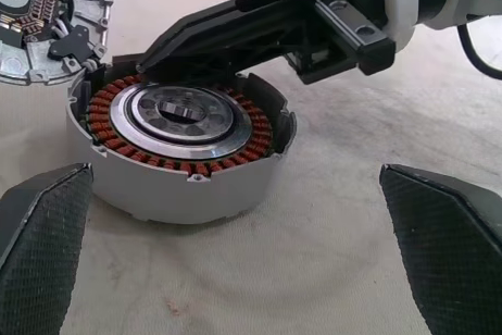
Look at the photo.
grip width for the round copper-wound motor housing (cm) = 8
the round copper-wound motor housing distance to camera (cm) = 15
